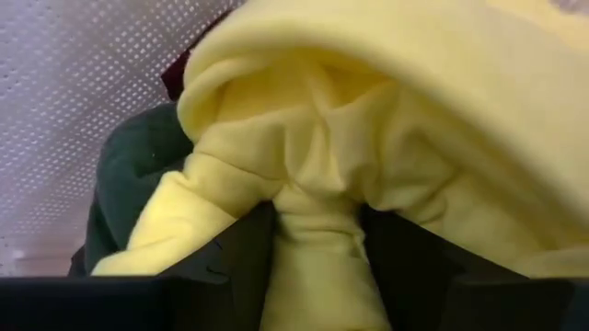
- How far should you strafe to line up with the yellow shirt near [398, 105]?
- Right by 19mm.
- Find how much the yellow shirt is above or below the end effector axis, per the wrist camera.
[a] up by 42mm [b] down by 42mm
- a
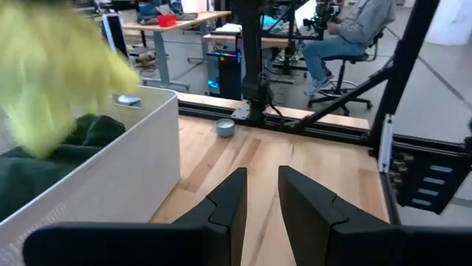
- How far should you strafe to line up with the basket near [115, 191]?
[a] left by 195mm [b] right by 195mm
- a
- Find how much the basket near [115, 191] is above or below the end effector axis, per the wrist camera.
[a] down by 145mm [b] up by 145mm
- a
